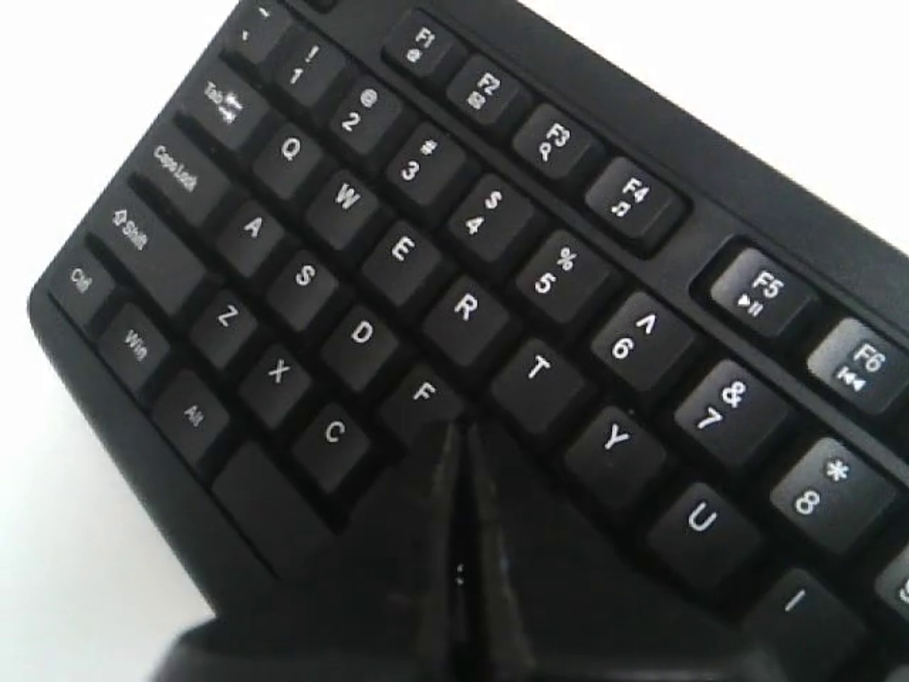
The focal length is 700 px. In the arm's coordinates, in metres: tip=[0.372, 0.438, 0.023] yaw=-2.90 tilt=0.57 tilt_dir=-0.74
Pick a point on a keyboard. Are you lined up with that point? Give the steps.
Keyboard: pixel (395, 216)
Going straight down, the gripper lands at: (485, 497)
Error right in the picture: about -0.022 m
Error up in the picture: about 0.057 m
Picture right, in the arm's axes = (cos(yaw), sin(yaw)) = (cos(-2.90), sin(-2.90)) = (-0.971, -0.239)
Picture up, in the arm's axes = (-sin(yaw), cos(yaw)) = (0.239, -0.971)
Move = error right * picture right + error up * picture up = -0.022 * (-0.971, -0.239) + 0.057 * (0.239, -0.971) = (0.035, -0.050) m
Target = tip + move = (0.372, 0.438) + (0.035, -0.050) = (0.407, 0.388) m
Distance to move = sqrt(0.035^2 + (-0.050)^2) = 0.061 m
Lined up (within 0.02 m)? 0.061 >= 0.02, so no
